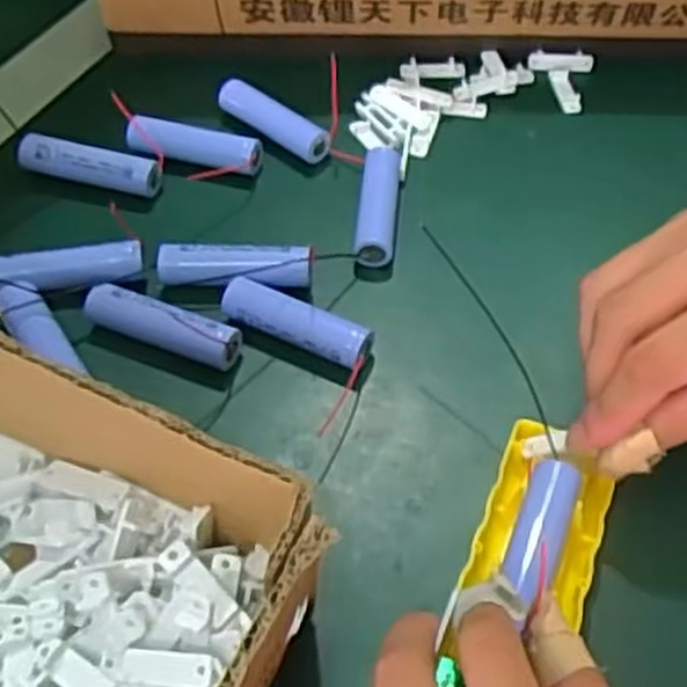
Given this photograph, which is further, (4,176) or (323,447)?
(4,176)

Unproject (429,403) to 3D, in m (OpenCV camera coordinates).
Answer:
(0.036, 0.024, 0.384)

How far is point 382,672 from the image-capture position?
265 millimetres

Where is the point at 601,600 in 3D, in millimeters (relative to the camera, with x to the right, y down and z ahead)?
(93, 92, 332)

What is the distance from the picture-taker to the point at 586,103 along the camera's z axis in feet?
1.625

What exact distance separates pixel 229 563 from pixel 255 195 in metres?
0.211

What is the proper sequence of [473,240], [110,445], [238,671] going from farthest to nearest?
[473,240], [110,445], [238,671]

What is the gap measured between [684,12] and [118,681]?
42.1 cm

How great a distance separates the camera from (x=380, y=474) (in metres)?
0.365

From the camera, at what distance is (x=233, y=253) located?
0.413m

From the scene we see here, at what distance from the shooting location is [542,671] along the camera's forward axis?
0.907ft

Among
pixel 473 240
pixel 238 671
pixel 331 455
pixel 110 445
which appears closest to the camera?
pixel 238 671

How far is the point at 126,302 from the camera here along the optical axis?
0.397 metres

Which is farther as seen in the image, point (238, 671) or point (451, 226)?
point (451, 226)

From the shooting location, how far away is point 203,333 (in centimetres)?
38.7

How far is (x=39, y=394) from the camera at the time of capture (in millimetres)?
313

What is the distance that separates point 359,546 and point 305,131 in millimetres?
215

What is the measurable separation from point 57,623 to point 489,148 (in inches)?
11.86

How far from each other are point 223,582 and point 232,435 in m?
0.087

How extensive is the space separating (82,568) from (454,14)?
1.106 ft

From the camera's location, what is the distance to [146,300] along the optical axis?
1.304 feet

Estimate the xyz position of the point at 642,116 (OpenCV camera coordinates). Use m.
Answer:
(0.167, -0.127, 0.490)
